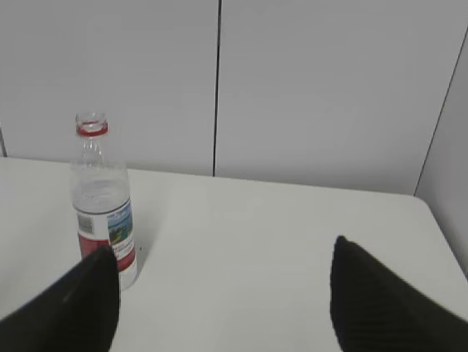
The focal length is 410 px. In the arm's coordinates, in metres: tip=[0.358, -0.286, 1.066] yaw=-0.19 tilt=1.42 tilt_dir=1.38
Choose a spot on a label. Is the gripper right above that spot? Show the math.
Label: pixel (112, 227)
Where the gripper would land: below the image
Gap right in the image: about -0.104 m
Gap up in the image: about 0.257 m
Image right, in the arm's axes = (cos(yaw), sin(yaw)) = (cos(-0.19), sin(-0.19)) = (0.982, -0.189)
Image up, in the arm's axes = (-sin(yaw), cos(yaw)) = (0.189, 0.982)
Move = gap right * image right + gap up * image up = -0.104 * (0.982, -0.189) + 0.257 * (0.189, 0.982) = (-0.054, 0.272) m
New position = tip + move = (0.358, -0.286) + (-0.054, 0.272) = (0.304, -0.014) m
Length of the move = sqrt((-0.054)^2 + 0.272^2) = 0.277 m
Lined up (within 0.02 m)? 0.277 >= 0.02, so no
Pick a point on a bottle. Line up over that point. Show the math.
Bottle: pixel (98, 178)
Where the gripper would land: below the image
Gap right in the image: about -0.116 m
Gap up in the image: about 0.272 m
Image right, in the arm's axes = (cos(yaw), sin(yaw)) = (cos(-0.19), sin(-0.19)) = (0.982, -0.189)
Image up, in the arm's axes = (-sin(yaw), cos(yaw)) = (0.189, 0.982)
Move = gap right * image right + gap up * image up = -0.116 * (0.982, -0.189) + 0.272 * (0.189, 0.982) = (-0.063, 0.289) m
New position = tip + move = (0.358, -0.286) + (-0.063, 0.289) = (0.295, 0.003) m
Length of the move = sqrt((-0.063)^2 + 0.289^2) = 0.296 m
Lined up before the move (within 0.02 m)? 0.296 >= 0.02, so no
